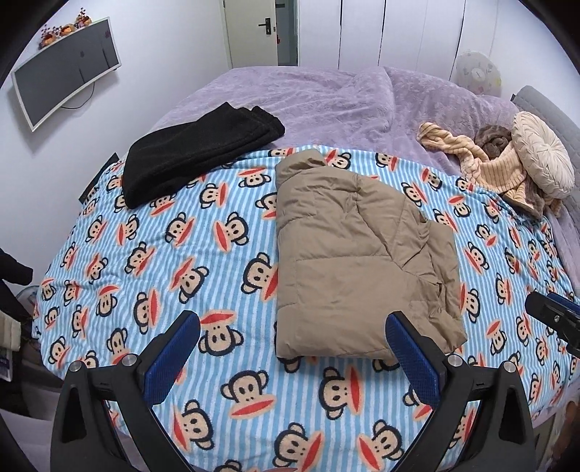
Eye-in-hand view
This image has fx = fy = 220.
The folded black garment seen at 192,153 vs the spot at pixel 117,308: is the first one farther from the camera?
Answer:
yes
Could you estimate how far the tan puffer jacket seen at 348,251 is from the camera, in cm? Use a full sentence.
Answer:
The range from the camera to the tan puffer jacket seen at 348,251 is 29.6 cm.
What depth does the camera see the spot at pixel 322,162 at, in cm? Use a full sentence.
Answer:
The distance from the camera to the spot at pixel 322,162 is 38.6 cm.
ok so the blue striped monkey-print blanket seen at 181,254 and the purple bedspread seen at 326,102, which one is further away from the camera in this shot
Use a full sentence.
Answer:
Comparing how far the blue striped monkey-print blanket seen at 181,254 and the purple bedspread seen at 326,102 are from the camera, the farther is the purple bedspread.
